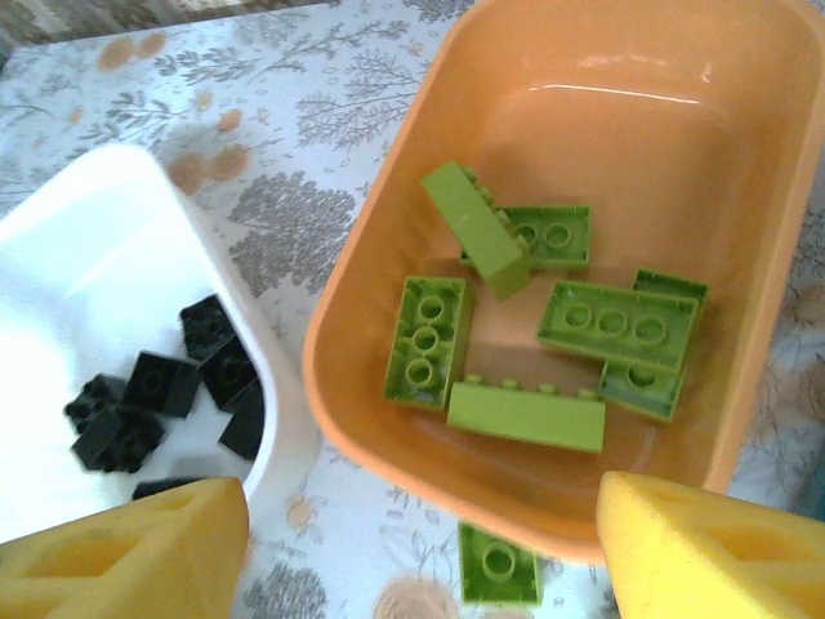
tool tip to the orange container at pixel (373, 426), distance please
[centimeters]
13.3
